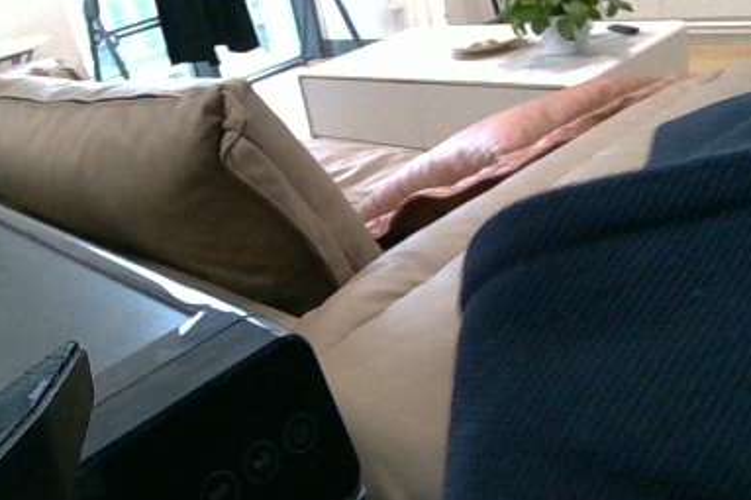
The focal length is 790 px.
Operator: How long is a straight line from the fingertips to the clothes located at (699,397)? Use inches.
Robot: About 1.5 inches.
